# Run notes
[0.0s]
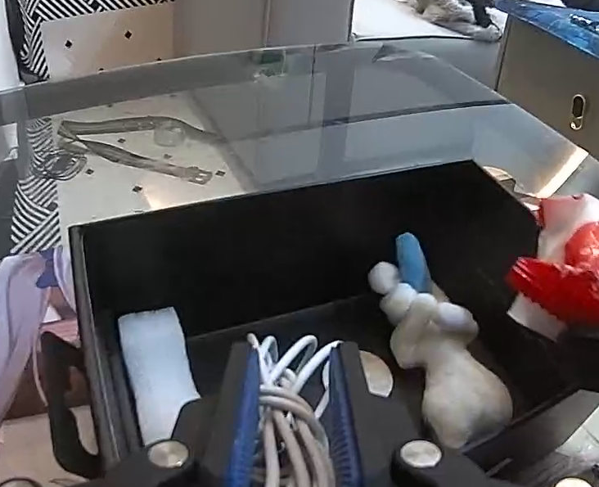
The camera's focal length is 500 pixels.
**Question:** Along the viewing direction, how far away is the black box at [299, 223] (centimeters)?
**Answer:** Its depth is about 20.1cm.

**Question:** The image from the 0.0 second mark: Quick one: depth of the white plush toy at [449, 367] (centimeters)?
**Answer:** Maybe 18.7cm.

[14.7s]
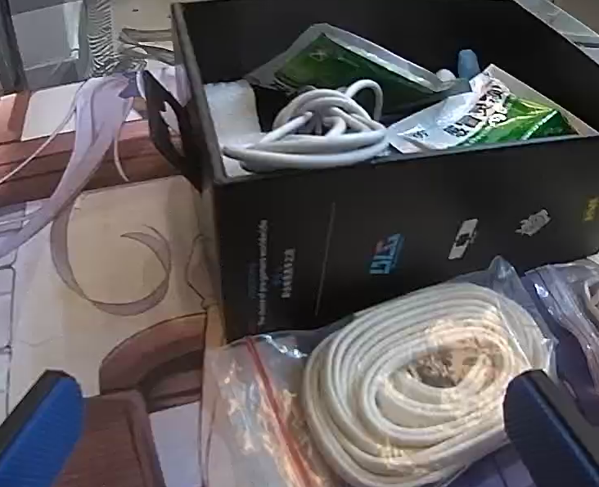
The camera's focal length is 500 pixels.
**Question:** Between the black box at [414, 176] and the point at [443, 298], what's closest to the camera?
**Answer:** It looks like the black box at [414, 176] is nearer.

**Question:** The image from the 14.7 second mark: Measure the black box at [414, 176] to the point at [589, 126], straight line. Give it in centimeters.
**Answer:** Estimated: 12.3cm.

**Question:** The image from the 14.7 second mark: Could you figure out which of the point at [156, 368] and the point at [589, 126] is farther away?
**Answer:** The point at [589, 126], it's more distant.

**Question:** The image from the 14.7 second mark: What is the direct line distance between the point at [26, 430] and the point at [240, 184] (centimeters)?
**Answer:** I'd say 7.2cm.

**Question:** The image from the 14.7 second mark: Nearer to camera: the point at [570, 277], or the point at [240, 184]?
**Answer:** The point at [240, 184] is closer.

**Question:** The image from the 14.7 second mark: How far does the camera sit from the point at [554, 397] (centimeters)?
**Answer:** 9.4cm from the camera.

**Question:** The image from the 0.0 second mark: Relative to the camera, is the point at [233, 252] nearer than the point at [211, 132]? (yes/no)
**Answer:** Yes.

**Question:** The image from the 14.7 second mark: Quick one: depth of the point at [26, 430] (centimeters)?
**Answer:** 8.3cm, roughly.

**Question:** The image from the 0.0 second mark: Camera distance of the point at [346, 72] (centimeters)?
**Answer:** Roughly 56.4cm.

